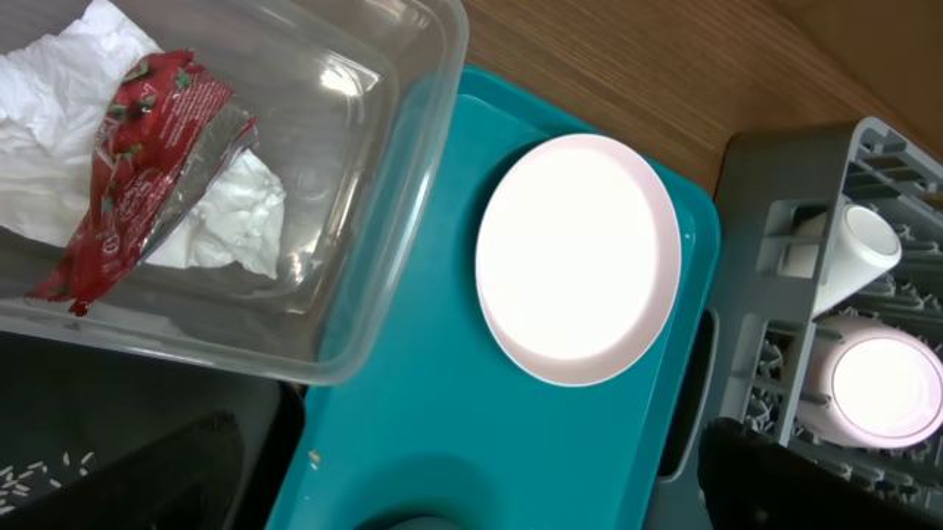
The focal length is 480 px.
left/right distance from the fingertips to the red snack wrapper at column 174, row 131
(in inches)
Approximately 5.2 in left.
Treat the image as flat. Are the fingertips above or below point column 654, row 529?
In the image, the fingertips are above point column 654, row 529.
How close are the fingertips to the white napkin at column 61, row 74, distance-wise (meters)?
I estimate 0.254 m.
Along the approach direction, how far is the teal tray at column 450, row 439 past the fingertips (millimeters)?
184 mm in the pointing direction.
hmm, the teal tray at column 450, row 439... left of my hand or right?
Left for the teal tray at column 450, row 439.
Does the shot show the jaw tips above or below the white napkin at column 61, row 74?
In the shot, the jaw tips are below the white napkin at column 61, row 74.
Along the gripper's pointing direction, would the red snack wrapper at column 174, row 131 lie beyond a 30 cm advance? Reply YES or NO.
NO
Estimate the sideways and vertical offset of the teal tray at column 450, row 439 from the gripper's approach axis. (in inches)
Shift 0.7 in left and 7.5 in down.
